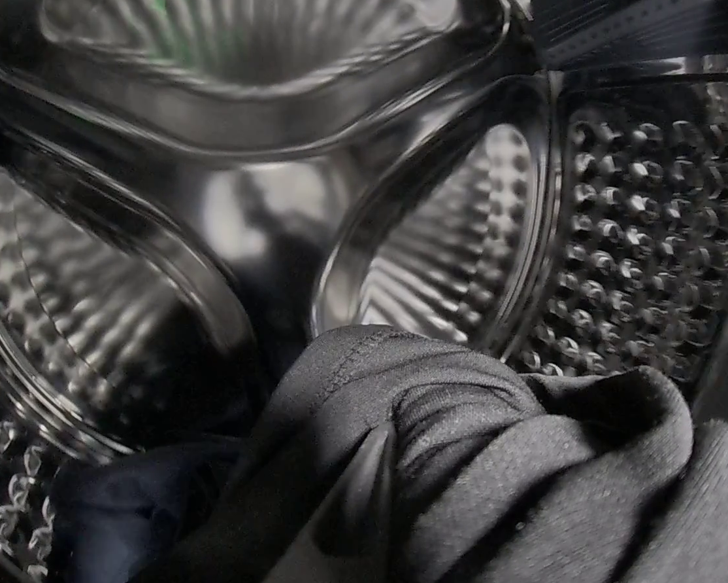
By my estimate, pixel (x=397, y=104) is 19 cm from the camera.
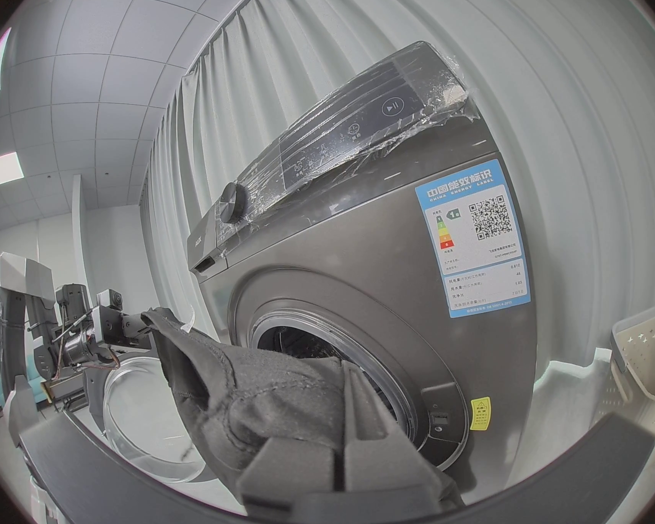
By my estimate, the small yellow sticker near (x=481, y=414) is 14 cm from the camera.
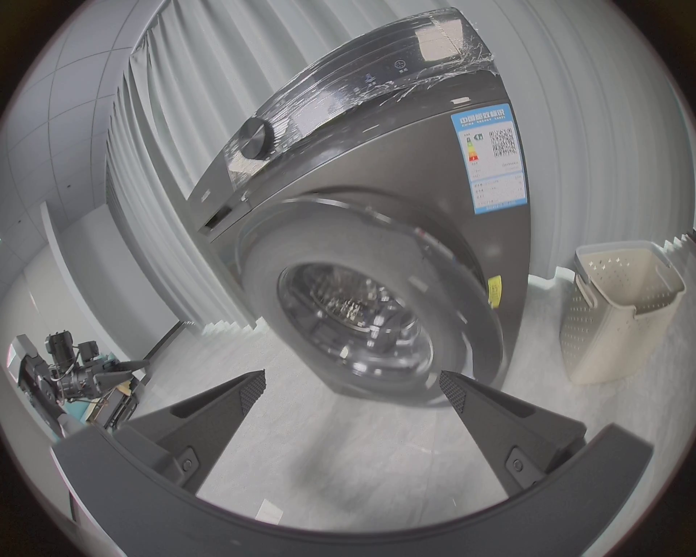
By my estimate, pixel (x=492, y=269) is 22 cm from the camera.
